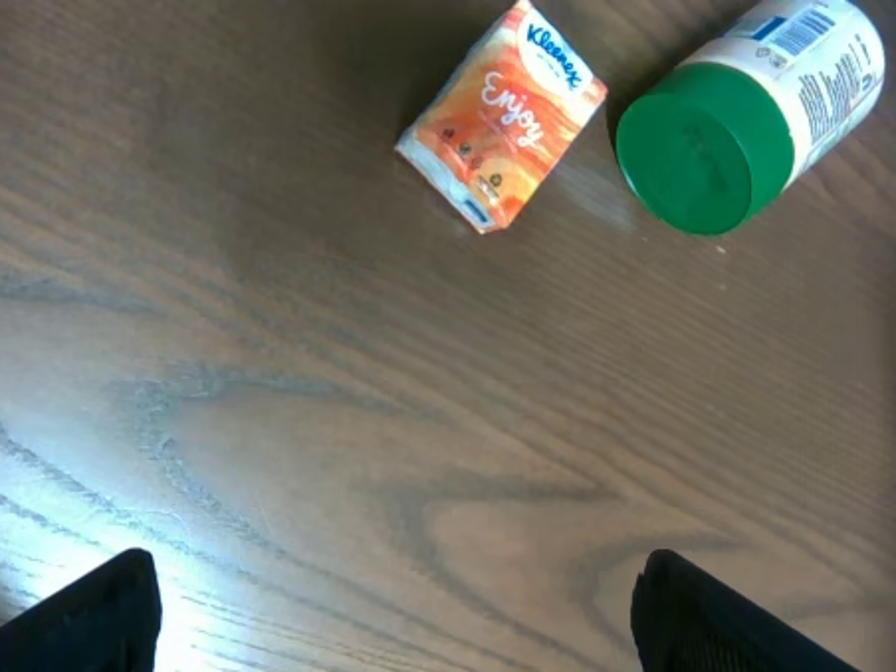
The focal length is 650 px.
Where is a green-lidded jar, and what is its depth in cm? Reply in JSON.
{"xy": [726, 131], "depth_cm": 23.3}
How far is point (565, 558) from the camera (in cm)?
29.3
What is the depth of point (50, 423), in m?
0.228
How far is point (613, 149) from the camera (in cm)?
28.8
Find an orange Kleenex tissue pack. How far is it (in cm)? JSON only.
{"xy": [488, 139], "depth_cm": 23.8}
